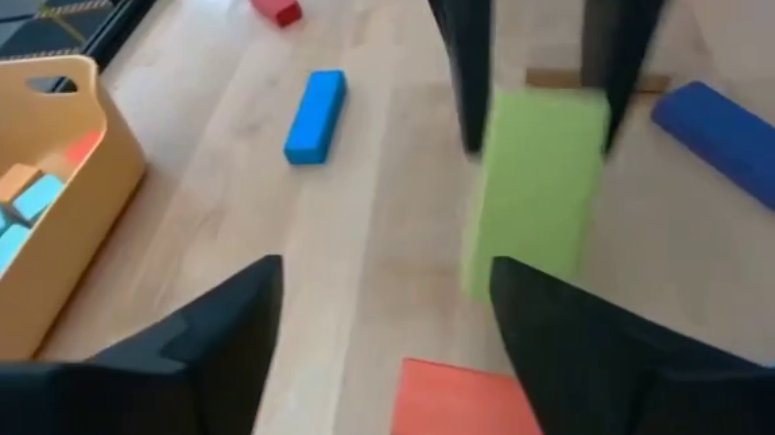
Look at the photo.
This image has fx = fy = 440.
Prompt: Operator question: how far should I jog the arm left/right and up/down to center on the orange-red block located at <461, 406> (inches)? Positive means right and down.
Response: [1.2, 2.4]

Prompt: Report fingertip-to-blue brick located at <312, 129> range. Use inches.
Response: 7.3

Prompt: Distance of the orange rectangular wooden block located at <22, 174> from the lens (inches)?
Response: 11.8

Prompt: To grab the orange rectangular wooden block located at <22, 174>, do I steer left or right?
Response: left

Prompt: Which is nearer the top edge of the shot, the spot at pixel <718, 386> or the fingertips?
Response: the fingertips

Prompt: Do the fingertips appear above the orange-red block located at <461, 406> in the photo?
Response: yes

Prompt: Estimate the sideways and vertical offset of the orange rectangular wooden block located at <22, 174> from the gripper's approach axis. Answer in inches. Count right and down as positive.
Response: [-9.3, 1.0]

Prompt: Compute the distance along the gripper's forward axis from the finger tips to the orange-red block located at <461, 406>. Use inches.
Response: 0.9

